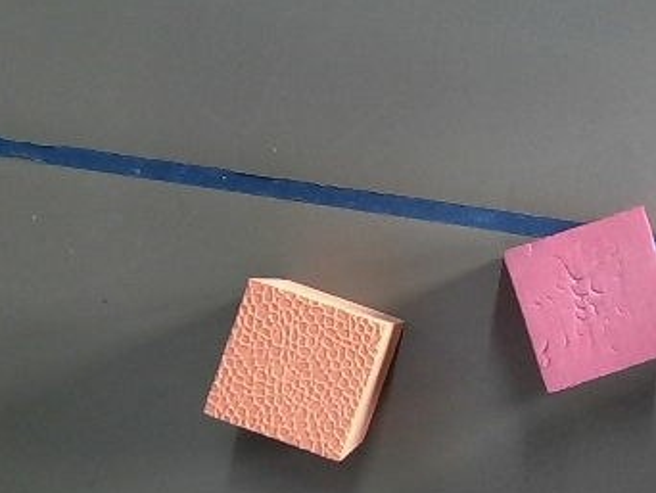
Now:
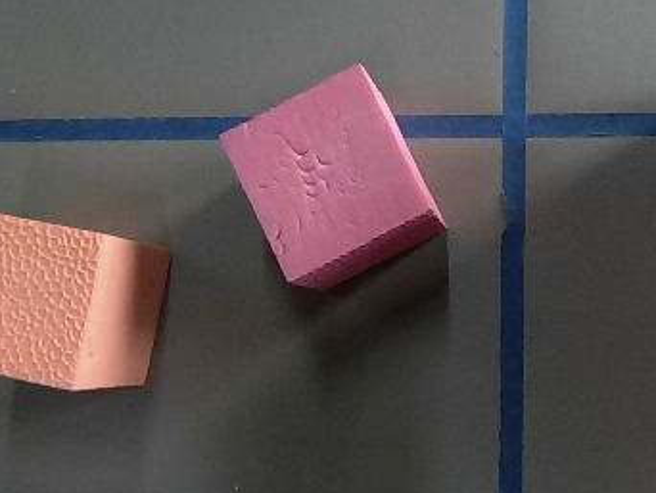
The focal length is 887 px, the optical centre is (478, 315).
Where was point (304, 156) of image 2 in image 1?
[578, 281]
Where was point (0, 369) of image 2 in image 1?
[275, 433]
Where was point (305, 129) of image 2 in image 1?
[584, 258]
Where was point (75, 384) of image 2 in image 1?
[341, 455]
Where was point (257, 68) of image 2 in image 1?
[508, 165]
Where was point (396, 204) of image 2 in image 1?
[655, 339]
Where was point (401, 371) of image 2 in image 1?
[601, 462]
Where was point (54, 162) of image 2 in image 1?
[304, 222]
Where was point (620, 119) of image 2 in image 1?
out of view
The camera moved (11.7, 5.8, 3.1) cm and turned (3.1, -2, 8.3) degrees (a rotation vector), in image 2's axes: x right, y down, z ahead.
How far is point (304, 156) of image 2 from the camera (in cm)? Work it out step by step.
In image 1: (578, 281)
Lens distortion: small
With the camera's turn undone = (578, 281) rotated by (-3.1, 2, -8.3) degrees = (607, 312)
Parallax in x = 607 − 304 = 303 px
Pixels from centre = 607 − 478 = 129 px
Depth = (focal length × move right − pixels from centre × move ahead) ÷ parallax = (887 × 11.7 − 129 × 3.1) ÷ 303 = (10377.9 − 399.9) ÷ 303 = 9978 ÷ 303 = 32.9 cm
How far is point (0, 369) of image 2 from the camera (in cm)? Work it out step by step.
In image 1: (275, 433)
Lens distortion: small
With the camera's turn undone = (275, 433) rotated by (-3.1, 2, -8.3) degrees = (328, 507)
Parallax in x = 328 − 0 = 328 px
Pixels from centre = 328 − 478 = -150 px
Depth = (focal length × move right − pixels from centre × move ahead) ÷ parallax = (887 × 11.7 − (-150) × 3.1) ÷ 328 = (10377.9 − (-465)) ÷ 328 = 10842.9 ÷ 328 = 33.1 cm
